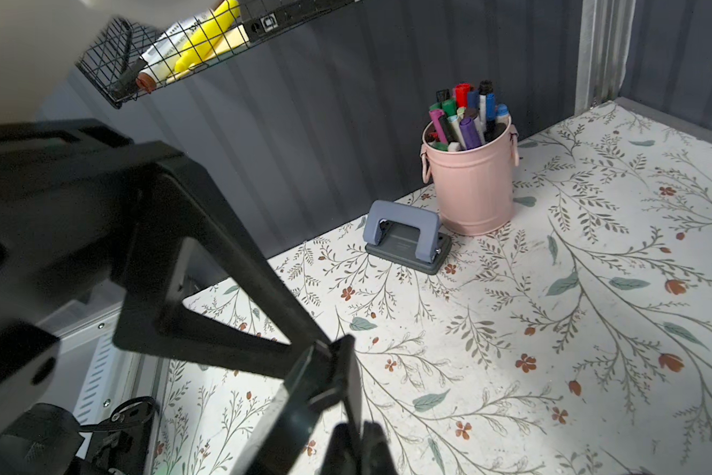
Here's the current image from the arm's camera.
Taking depth into account, the grey hole punch seen at x=403, y=239 and the pink cup seen at x=471, y=174 are 114 millimetres apart.
Side to side, the width of the grey hole punch is about 67 millimetres.
The grey hole punch has a depth from the camera of 454 millimetres.
The camera is separated from the pink cup by 387 millimetres.
